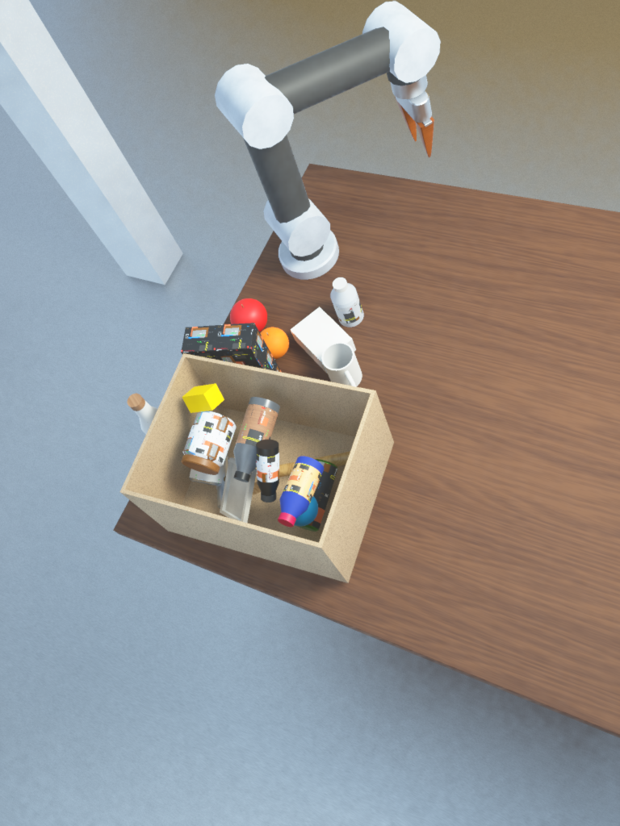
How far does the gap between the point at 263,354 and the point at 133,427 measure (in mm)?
1318

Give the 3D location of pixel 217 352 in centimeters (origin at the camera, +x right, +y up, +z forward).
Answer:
(-18.2, 12.0, 153.7)

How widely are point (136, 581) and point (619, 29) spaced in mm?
2778

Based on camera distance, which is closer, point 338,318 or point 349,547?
point 349,547

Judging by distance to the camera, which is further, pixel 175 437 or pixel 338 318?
pixel 338 318

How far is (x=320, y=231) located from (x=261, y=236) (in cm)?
137.3

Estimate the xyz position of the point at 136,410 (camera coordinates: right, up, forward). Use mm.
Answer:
(-334, 5, 1502)

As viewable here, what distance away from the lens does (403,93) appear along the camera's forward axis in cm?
160.6

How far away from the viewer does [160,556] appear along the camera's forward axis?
252.7 centimetres

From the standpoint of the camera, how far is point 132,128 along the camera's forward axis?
11.585 feet

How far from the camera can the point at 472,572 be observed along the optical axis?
142.5cm

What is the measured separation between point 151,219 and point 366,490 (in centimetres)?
178.2

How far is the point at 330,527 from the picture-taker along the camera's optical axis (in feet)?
4.28

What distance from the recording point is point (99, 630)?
2.46 metres

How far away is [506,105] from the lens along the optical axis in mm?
3048

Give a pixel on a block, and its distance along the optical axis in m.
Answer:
[203,398], 1.484 m

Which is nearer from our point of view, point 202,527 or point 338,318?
point 202,527

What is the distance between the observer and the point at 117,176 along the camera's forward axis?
8.684ft

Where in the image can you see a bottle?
[253,433]
